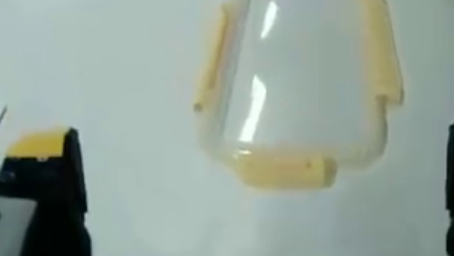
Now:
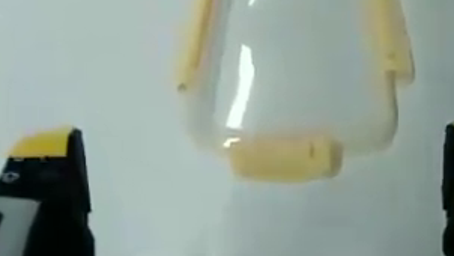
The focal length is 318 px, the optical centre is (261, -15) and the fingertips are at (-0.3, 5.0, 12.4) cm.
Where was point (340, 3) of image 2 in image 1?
[342, 37]
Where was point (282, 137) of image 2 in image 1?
[286, 151]
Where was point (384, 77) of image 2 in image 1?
[375, 101]
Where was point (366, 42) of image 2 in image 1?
[363, 71]
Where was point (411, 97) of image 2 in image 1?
[400, 118]
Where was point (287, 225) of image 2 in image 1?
[286, 228]
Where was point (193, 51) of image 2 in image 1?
[208, 76]
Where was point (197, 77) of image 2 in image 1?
[212, 98]
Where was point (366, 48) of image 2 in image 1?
[363, 76]
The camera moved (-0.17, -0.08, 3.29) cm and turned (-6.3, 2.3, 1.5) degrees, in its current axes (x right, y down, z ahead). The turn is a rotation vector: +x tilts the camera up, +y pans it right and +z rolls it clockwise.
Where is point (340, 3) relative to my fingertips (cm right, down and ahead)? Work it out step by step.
In image 1: (342, 37)
Lens distortion: small
Without the rotation = (342, 37) rotated by (6.3, -2.3, -1.5) degrees = (329, -1)
Shift in x = 329 − 340 = -11 px
Pixels from centre = 329 − 261 = 68 px
Depth = (focal length × move right − pixels from centre × move ahead) ÷ shift = (318 × (-0.17) − 68 × 3.29) ÷ (-11) = (-54.06 − 223.72) ÷ (-11) = -277.78 ÷ (-11) = 25.3 cm
Right of the camera = (x − centre x) × depth ÷ focal length = (340 − 261) × 25.3 ÷ 318 = 6.3 cm
Down from the camera = (y − centre y) × depth ÷ focal length = (3 − (-15)) × 25.3 ÷ 318 = 1.4 cm
From the fingertips = (right, down, depth) − fingertips = (6.3, 1.4, 25.3) − (-0.3, 5.0, 12.4) = (6.6, -3.6, 12.9) cm
Between the fingers? no
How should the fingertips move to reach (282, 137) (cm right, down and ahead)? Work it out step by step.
In image 1: (286, 151)
Lens distortion: too large to triangulate
Depth ≈ 18.3 cm
Right of the camera ≈ 1.3 cm
Down from the camera ≈ 9.5 cm
From the fingertips = (right, down, depth) − fingertips = (1.3, 9.5, 18.3) − (-0.3, 5.0, 12.4) = (1.6, 4.5, 5.9) cm
Between the fingers? no
